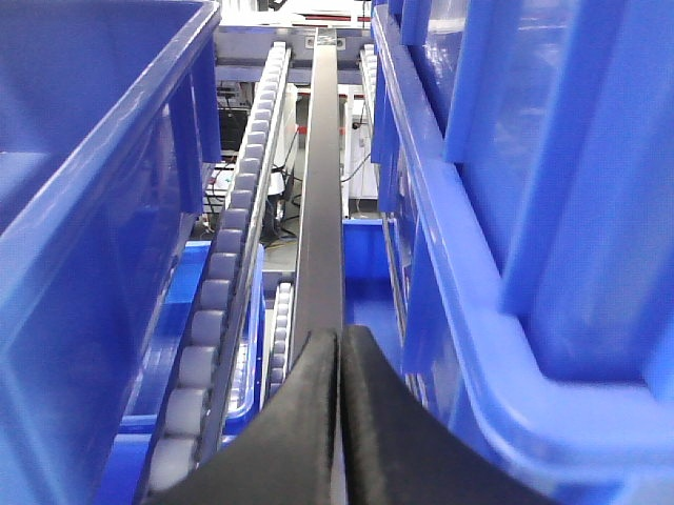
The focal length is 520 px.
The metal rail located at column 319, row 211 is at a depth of 514 mm.
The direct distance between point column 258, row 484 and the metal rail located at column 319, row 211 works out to 456 mm.
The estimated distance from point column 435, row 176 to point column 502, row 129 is 47 mm.
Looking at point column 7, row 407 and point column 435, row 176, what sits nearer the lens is point column 7, row 407.
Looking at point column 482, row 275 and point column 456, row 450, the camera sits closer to point column 456, row 450.
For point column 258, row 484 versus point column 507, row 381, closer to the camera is point column 258, row 484.
